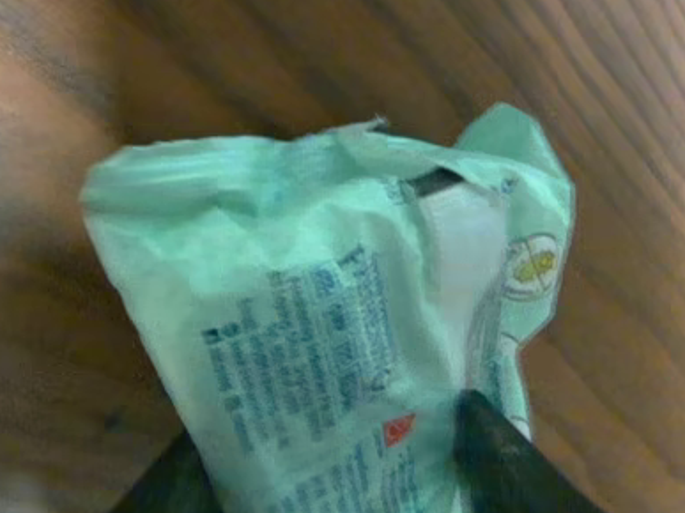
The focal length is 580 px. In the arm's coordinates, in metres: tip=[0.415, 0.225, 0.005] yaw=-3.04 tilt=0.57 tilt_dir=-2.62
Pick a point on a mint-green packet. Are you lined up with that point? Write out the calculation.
Mint-green packet: at (333, 262)
Spot straight below the gripper: (324, 450)
Gap right in the image ≈ -0.006 m
Gap up in the image ≈ 0.036 m
Image right, in the arm's axes = (cos(yaw), sin(yaw)) = (cos(-3.04), sin(-3.04)) = (-0.995, -0.101)
Image up, in the arm's axes = (-sin(yaw), cos(yaw)) = (0.101, -0.995)
Move = gap right · image right + gap up · image up = -0.006 · (-0.995, -0.101) + 0.036 · (0.101, -0.995) = (0.010, -0.035) m
New position = tip + move = (0.415, 0.225) + (0.010, -0.035) = (0.425, 0.190) m
Distance to move = √(0.010² + (-0.035)²) = 0.036 m
Lined up (within 0.02 m)? 0.036 ≥ 0.02, so no
